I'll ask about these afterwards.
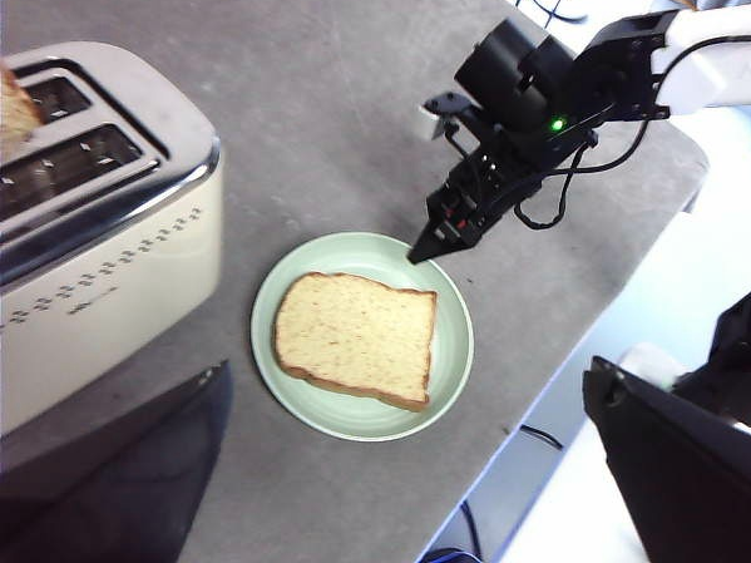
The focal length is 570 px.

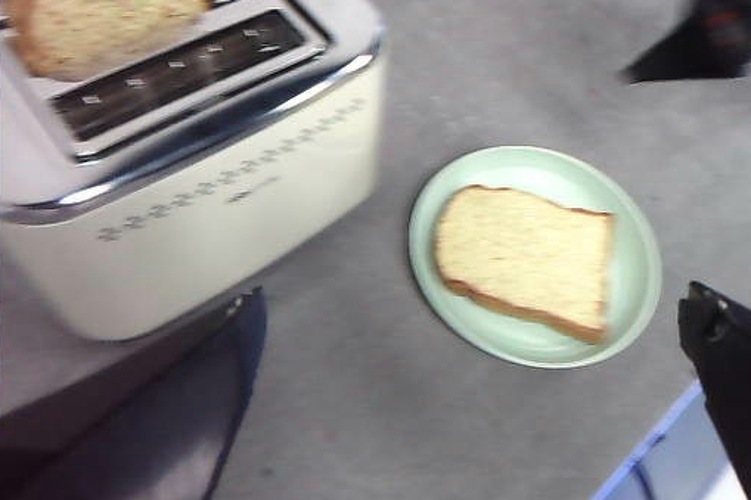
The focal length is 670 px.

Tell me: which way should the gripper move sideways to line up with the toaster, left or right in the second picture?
Left

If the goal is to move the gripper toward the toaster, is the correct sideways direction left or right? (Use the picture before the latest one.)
Left

